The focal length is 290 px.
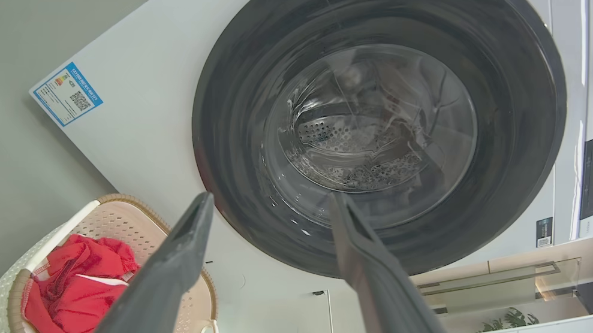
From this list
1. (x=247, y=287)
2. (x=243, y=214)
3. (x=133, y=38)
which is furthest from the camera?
(x=247, y=287)

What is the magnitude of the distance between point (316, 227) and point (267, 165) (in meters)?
0.154

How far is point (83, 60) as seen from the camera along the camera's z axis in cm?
40.7

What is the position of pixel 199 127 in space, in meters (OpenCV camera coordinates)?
(-0.140, -0.056, 0.417)

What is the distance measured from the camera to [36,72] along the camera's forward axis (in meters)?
0.514

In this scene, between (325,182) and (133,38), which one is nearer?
(133,38)

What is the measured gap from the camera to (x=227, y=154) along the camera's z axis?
44.0 centimetres

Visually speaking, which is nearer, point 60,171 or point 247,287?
point 60,171

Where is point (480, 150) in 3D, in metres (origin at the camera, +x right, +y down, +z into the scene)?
(0.249, -0.021, 0.419)

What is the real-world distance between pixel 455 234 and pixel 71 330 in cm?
57.6

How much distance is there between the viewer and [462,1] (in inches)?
12.74

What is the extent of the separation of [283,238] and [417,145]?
267 mm

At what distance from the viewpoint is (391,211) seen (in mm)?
524

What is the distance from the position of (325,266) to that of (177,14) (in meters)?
0.465

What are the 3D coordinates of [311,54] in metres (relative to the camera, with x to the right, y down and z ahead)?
(0.018, -0.142, 0.387)

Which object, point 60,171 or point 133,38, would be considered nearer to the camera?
point 133,38

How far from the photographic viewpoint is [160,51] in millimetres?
396

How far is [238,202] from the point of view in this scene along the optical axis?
0.476 metres

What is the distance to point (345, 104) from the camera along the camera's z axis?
1.495 ft

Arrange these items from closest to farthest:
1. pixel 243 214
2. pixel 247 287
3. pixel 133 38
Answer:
pixel 133 38 < pixel 243 214 < pixel 247 287

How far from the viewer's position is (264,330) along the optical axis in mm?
953

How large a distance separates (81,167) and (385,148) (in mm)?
568

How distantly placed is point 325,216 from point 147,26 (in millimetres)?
409
